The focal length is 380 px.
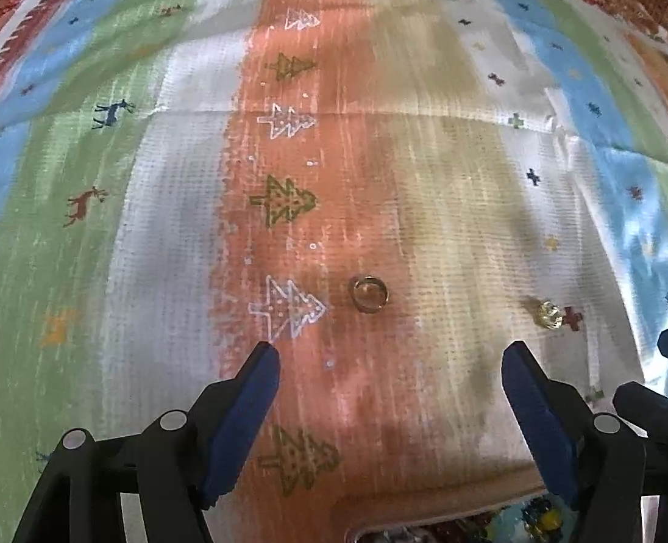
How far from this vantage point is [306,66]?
278mm

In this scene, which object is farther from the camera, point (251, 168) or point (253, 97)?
point (253, 97)

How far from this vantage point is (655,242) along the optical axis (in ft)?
0.863

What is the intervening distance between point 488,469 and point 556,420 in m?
0.139

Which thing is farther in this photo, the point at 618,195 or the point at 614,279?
the point at 618,195

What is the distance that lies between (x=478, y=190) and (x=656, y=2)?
1.011 metres

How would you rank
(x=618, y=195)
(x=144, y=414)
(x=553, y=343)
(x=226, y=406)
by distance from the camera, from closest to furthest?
(x=226, y=406), (x=144, y=414), (x=553, y=343), (x=618, y=195)

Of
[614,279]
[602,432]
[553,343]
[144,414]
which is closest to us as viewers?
[602,432]

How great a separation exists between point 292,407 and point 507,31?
448 millimetres

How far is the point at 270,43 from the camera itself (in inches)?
11.20

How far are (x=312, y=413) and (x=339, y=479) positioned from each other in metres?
0.038

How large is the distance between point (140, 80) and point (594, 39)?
2.073 ft

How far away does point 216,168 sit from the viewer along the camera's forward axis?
231mm

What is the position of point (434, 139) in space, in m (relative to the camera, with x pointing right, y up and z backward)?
(0.074, 0.099, -0.262)

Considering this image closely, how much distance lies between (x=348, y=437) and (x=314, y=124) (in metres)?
0.206

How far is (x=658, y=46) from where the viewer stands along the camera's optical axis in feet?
1.648

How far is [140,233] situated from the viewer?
8.14 inches

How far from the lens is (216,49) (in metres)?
0.273

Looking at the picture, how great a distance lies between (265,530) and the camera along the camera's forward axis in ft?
0.504

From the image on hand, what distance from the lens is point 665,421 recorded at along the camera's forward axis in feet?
0.304

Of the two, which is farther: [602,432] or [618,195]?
[618,195]

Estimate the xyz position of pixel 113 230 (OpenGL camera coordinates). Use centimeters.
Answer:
(-13.9, 2.3, -20.5)

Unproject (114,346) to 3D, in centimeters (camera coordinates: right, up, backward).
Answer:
(-12.2, -4.2, -17.8)
